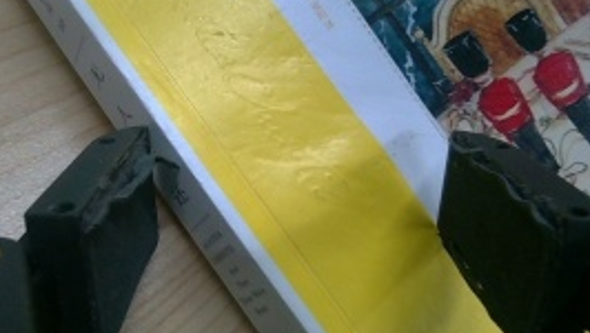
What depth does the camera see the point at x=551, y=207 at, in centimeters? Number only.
7.3

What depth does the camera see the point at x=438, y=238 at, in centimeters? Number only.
11.0

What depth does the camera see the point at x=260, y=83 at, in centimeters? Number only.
10.7

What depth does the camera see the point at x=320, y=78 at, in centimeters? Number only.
11.4

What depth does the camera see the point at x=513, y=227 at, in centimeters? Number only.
7.9

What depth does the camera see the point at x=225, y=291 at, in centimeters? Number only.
10.6

